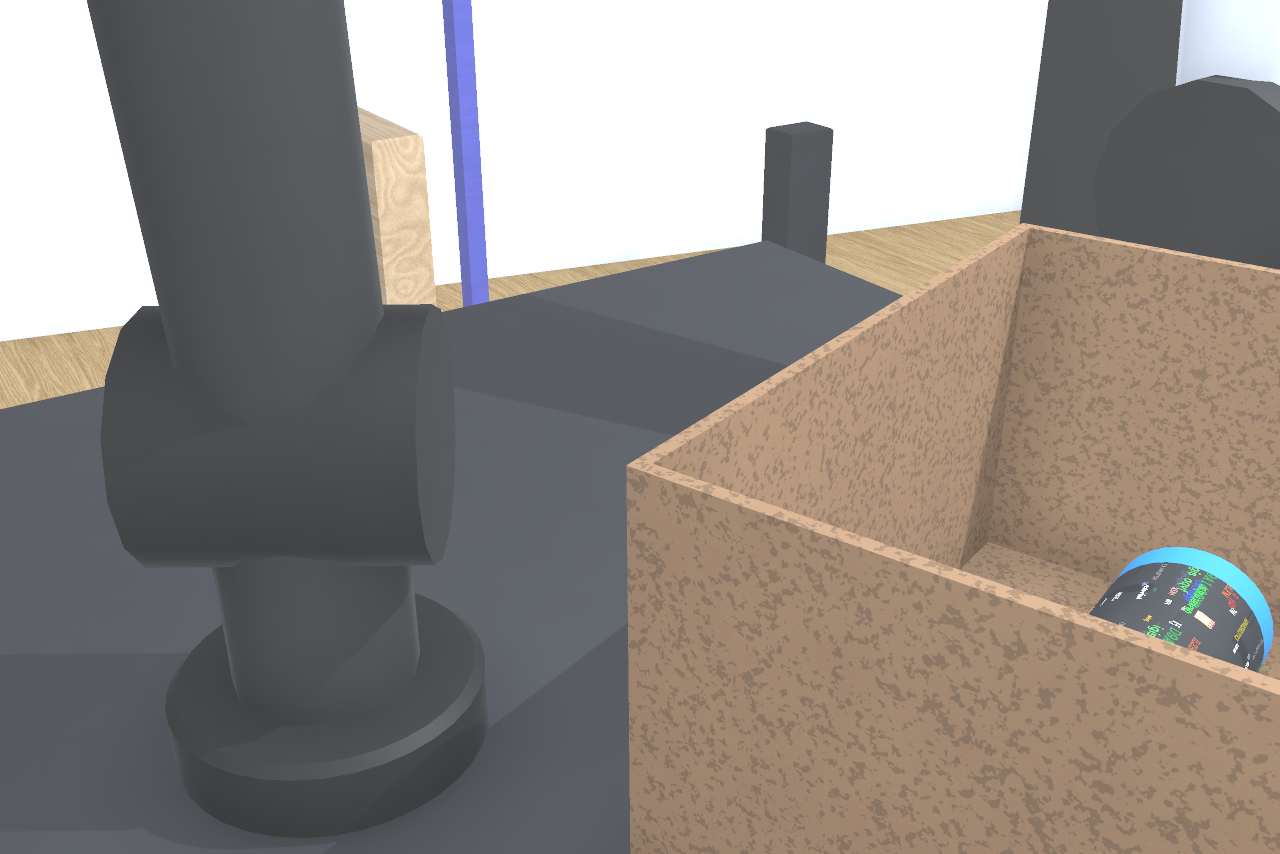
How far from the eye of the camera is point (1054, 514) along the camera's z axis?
630 mm

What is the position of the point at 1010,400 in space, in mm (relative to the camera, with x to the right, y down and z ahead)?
(180, -13, 622)

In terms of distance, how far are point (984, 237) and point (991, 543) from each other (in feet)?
9.161

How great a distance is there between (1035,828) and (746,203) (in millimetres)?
2949

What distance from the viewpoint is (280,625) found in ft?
1.516

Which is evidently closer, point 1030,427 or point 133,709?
point 133,709

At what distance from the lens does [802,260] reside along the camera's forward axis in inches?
42.20

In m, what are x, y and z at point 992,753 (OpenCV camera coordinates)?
(0.092, 0.085, 0.333)

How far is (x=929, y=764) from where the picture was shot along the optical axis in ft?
1.140

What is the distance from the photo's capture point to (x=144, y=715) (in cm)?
54.1

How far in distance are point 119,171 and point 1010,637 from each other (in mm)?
2663

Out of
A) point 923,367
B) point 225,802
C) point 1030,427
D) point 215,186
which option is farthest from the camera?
point 1030,427

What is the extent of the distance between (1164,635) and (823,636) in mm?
188

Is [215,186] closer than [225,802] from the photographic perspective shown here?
Yes

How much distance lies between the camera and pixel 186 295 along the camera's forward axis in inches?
15.74

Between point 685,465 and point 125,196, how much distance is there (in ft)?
8.411

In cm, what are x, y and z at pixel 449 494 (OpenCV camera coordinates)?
(-7.4, 2.6, 49.8)

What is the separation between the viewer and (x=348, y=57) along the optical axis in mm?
395

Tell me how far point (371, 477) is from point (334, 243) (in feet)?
0.255

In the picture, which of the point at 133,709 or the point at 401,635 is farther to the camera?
the point at 133,709

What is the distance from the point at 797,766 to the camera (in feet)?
1.243

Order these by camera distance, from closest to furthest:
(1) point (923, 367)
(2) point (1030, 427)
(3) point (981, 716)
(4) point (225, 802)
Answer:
(3) point (981, 716) < (4) point (225, 802) < (1) point (923, 367) < (2) point (1030, 427)

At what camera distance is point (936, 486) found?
57.7 centimetres
